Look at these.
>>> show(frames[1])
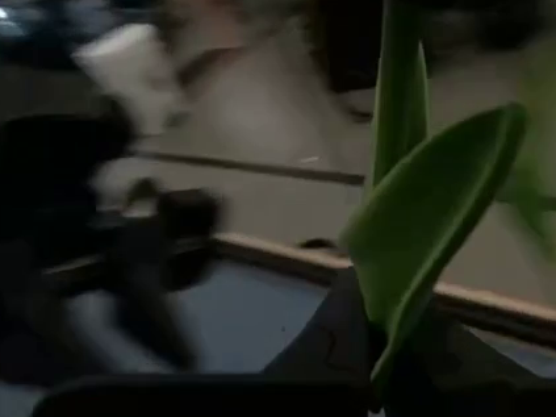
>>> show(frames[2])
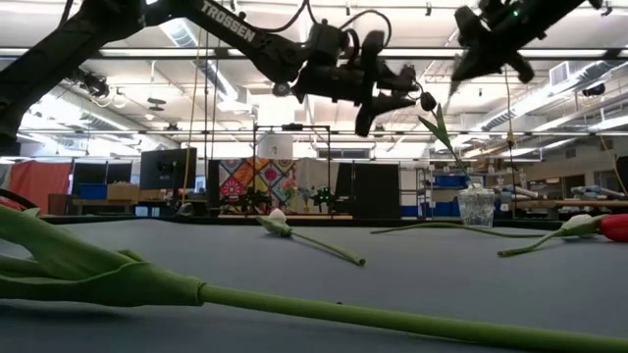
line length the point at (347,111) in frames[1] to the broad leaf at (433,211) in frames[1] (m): 2.427
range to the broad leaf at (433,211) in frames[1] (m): 0.075
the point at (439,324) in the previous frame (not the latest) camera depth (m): 0.070
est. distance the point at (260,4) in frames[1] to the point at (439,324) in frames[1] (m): 4.979
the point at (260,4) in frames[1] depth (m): 4.553
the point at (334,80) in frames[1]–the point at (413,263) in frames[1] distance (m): 2.537
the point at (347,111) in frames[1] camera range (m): 2.409
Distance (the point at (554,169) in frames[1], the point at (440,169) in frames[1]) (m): 1.824
